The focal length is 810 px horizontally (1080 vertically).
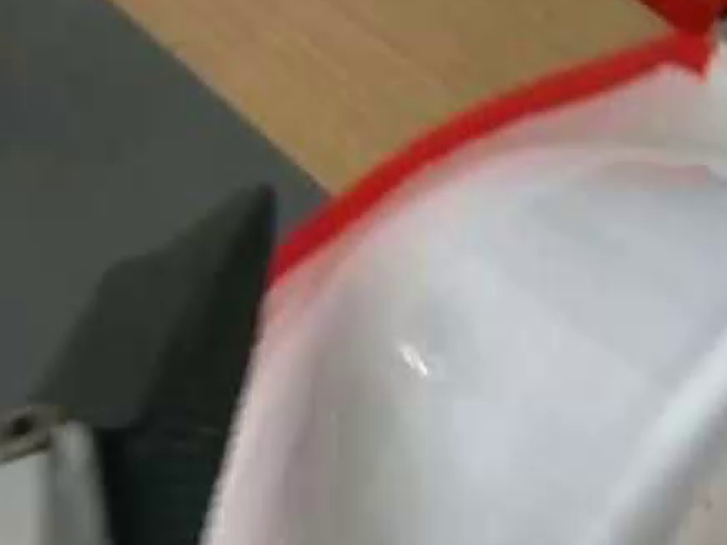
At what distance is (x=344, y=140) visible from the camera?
506mm

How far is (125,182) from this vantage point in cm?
47.7

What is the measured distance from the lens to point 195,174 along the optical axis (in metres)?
0.48

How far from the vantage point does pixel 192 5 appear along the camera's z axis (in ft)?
1.76

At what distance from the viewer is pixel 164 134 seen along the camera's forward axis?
492mm

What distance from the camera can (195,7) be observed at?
0.54 meters

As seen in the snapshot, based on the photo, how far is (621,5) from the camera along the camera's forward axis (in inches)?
23.02
